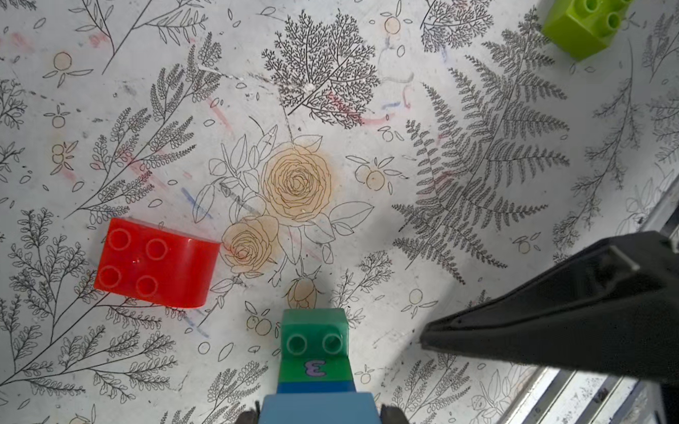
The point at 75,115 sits 16 centimetres from the camera.
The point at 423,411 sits 20 centimetres from the camera.
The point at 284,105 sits 19 centimetres from the camera.
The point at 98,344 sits 16 centimetres from the camera.
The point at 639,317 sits 9 centimetres from the camera.
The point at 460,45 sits 21 centimetres from the camera.
